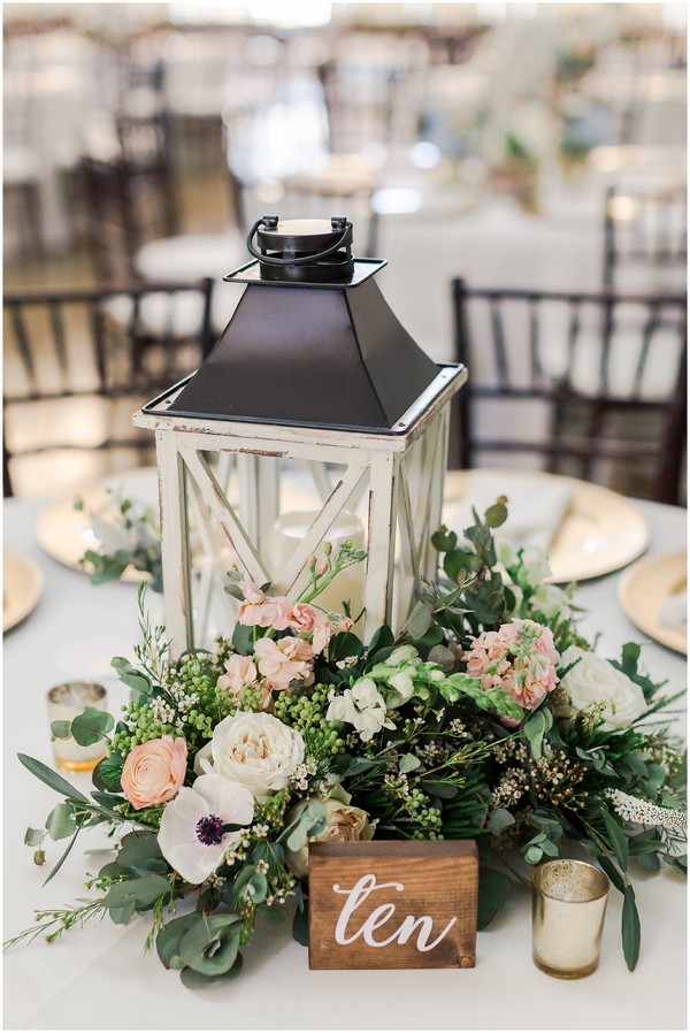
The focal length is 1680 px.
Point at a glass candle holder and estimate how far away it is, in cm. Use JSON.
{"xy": [568, 917], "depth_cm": 107.7}
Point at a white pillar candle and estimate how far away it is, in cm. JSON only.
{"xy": [335, 538], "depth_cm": 124.5}
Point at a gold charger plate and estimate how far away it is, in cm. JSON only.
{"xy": [582, 527], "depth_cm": 169.4}
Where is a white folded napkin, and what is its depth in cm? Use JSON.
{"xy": [523, 505], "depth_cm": 169.0}
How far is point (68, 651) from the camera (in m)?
1.45
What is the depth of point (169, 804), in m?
1.09
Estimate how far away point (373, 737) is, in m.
1.13
